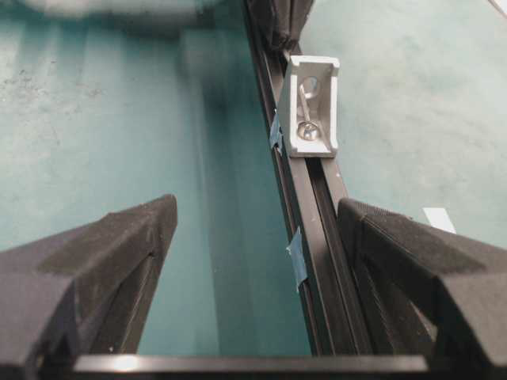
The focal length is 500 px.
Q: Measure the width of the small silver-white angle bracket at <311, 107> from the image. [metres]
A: It measures about 0.024 m.
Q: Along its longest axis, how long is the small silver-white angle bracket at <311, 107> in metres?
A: My estimate is 0.038 m.
